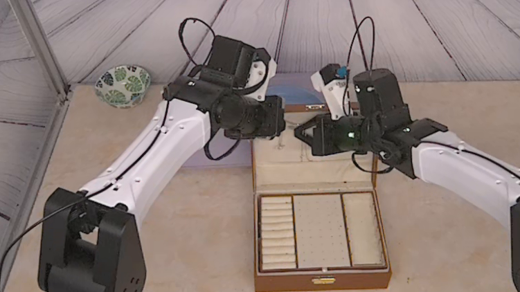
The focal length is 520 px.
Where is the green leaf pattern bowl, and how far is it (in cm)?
(122, 85), 121.8 cm
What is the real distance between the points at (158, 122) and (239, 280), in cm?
42.6
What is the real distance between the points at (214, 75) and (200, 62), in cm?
51.8
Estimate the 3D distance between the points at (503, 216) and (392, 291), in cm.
39.1
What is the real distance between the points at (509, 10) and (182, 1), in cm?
69.4
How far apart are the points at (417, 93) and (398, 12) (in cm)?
21.4
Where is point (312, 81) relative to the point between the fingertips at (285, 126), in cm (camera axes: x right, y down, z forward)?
4.5, -7.5, -3.6
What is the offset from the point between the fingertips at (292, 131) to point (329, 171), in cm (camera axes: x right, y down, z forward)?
7.0, 7.4, 5.1
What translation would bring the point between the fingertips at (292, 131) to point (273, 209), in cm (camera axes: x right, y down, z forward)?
-3.3, 14.2, 3.1
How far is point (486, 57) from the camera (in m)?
1.22
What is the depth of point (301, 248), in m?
0.90
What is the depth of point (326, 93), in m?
0.86
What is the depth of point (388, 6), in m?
1.11
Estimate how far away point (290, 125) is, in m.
0.92
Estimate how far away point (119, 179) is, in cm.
54.3
